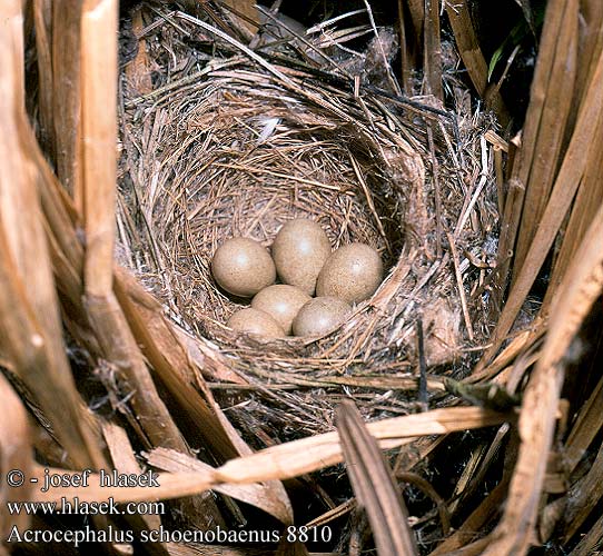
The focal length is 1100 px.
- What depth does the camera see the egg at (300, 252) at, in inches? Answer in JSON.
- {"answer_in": 10.3}
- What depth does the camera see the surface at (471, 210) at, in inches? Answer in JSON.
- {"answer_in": 8.8}
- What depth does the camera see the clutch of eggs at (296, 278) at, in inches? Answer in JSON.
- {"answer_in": 10.4}
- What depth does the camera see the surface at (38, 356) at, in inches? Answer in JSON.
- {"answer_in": 6.2}
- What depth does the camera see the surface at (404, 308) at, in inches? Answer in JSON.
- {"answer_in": 8.7}
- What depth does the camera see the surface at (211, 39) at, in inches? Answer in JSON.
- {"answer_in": 9.5}
